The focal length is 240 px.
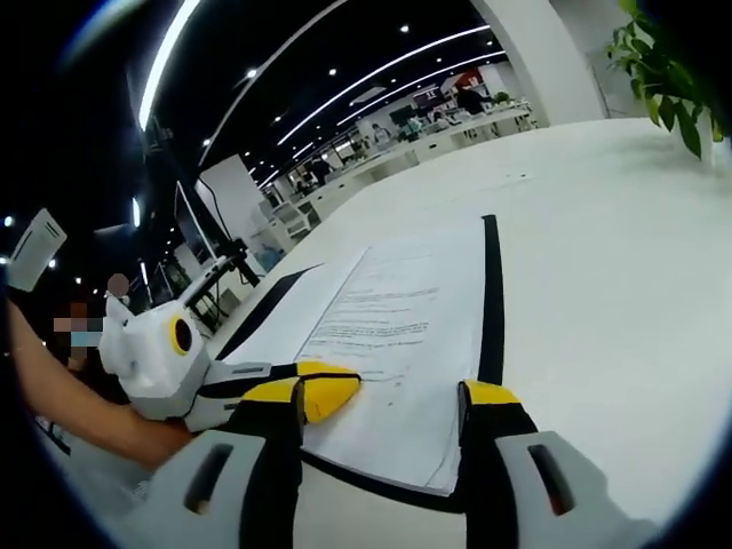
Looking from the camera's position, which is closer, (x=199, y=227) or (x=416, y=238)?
(x=416, y=238)

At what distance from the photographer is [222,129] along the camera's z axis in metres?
2.883

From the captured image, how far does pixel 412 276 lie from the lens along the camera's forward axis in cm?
25.8

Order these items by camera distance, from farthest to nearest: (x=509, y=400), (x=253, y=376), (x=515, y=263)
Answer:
(x=515, y=263)
(x=253, y=376)
(x=509, y=400)

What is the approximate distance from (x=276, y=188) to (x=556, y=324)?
595.0cm

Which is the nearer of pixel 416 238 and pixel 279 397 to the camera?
pixel 279 397

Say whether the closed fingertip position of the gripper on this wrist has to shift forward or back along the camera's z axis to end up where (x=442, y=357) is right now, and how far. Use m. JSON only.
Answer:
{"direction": "forward", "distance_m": 0.028}

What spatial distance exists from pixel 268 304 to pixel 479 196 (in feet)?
1.494

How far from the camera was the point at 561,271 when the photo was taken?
0.161 meters

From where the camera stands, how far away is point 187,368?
0.114 m

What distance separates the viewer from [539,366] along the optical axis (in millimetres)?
117

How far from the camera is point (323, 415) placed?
145mm

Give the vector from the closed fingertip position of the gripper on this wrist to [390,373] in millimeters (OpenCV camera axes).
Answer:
(7, 6, 39)

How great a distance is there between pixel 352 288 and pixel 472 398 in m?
0.231

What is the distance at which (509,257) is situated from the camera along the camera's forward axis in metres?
0.211

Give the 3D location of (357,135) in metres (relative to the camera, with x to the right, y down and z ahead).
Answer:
(-0.456, -3.608, 5.291)

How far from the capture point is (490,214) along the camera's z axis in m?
0.299

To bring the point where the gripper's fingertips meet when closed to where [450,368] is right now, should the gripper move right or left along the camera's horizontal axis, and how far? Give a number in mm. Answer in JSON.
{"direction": "right", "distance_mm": 44}

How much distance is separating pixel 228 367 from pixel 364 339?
0.125m

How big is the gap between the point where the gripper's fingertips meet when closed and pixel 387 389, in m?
0.031

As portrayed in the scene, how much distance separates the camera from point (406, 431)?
0.118 metres

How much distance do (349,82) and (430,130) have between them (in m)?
2.138

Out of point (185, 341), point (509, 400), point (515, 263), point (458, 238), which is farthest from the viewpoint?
point (458, 238)

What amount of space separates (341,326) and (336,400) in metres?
0.102

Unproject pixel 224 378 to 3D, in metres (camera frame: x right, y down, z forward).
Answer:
(-0.118, 0.077, 0.150)

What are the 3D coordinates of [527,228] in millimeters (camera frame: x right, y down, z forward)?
(172, -58, 230)

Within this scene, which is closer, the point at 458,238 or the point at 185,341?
the point at 185,341
